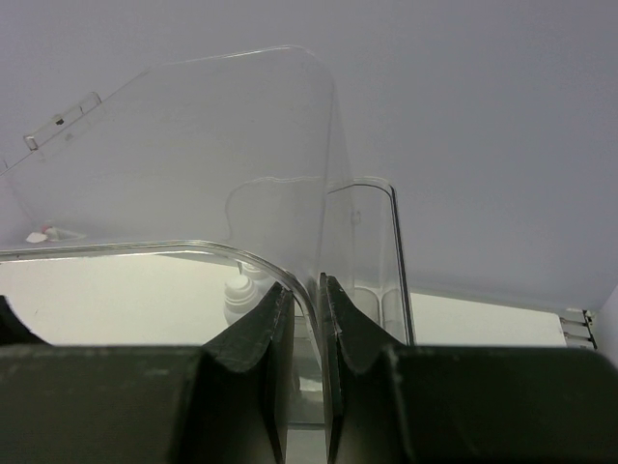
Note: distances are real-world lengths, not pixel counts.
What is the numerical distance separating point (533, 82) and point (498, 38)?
0.067 m

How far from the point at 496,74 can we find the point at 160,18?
0.433 metres

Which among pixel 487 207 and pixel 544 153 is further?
pixel 487 207

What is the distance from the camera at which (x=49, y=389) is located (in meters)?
0.032

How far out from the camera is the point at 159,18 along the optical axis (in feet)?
1.653

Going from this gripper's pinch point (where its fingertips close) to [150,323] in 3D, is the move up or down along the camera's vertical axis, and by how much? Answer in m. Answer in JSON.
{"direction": "down", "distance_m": 0.141}

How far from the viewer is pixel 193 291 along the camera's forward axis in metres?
0.713

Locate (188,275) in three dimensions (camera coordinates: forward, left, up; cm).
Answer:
(74.6, 22.9, -8.9)

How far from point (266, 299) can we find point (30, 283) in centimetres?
85.2

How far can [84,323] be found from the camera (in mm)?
671

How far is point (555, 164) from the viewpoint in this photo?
1.594ft

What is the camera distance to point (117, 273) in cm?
76.9

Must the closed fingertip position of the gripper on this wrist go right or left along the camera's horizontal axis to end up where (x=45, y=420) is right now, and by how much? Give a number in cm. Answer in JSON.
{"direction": "left", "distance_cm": 2.1}

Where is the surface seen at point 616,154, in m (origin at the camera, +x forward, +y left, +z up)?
(0.458, -0.379, 0.093)

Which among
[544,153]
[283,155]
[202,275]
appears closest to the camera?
[283,155]

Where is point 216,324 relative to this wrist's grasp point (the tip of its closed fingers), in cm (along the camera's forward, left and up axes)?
(50.1, 15.2, -13.9)

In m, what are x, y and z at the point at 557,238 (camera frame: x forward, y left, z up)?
(0.551, -0.369, -0.011)

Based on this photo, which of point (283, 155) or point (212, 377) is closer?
point (212, 377)

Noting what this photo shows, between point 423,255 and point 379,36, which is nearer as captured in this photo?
point 379,36

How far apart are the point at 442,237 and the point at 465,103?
22.0cm

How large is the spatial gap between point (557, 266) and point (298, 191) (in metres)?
0.502

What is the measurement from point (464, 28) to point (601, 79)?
0.522 ft

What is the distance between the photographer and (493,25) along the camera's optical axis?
40.8 cm

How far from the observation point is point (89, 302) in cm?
71.2

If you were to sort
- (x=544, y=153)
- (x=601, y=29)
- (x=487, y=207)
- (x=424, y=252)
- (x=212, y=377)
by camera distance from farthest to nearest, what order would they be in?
(x=424, y=252), (x=487, y=207), (x=544, y=153), (x=601, y=29), (x=212, y=377)

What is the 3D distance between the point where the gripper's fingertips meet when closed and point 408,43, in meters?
0.398

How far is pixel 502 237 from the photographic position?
1.894 feet
